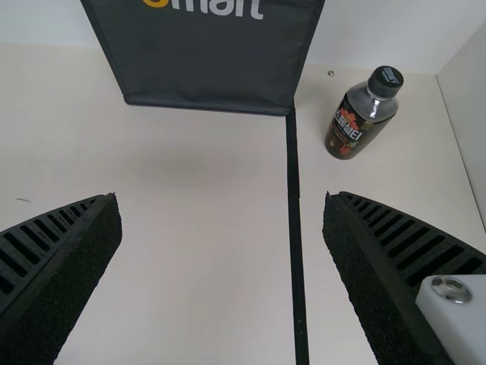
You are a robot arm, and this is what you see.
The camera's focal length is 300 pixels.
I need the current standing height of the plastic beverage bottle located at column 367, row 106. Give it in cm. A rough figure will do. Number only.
16
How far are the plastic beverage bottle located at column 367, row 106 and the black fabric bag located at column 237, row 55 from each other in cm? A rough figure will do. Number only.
20
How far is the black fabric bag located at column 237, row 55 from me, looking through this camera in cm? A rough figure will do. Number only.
43
